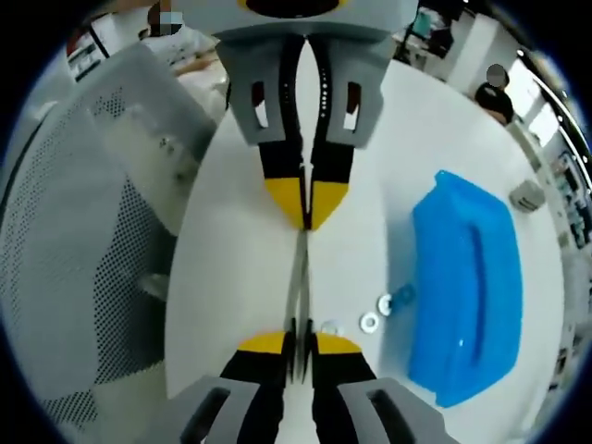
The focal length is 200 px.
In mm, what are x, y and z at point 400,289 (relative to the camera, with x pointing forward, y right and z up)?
(136, 81, -43)

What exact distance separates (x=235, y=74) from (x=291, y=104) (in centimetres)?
3.4

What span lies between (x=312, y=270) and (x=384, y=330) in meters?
0.074

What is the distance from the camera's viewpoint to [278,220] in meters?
0.149

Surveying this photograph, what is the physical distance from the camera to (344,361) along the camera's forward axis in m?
0.068

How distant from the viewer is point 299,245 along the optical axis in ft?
0.471

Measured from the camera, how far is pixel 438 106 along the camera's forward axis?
0.265m

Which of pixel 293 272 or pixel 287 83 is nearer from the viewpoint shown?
pixel 287 83

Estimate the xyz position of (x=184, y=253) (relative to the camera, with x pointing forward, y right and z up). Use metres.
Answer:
(0.135, -0.090, -0.015)

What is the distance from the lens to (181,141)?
16.4cm

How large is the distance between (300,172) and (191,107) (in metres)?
0.161

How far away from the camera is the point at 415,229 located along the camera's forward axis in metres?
0.152

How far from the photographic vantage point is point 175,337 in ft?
0.370

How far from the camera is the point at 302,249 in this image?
5.62 inches

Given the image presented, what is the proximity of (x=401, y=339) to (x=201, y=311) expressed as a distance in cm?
15.5

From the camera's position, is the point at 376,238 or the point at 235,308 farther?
the point at 376,238

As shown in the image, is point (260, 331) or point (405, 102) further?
point (405, 102)
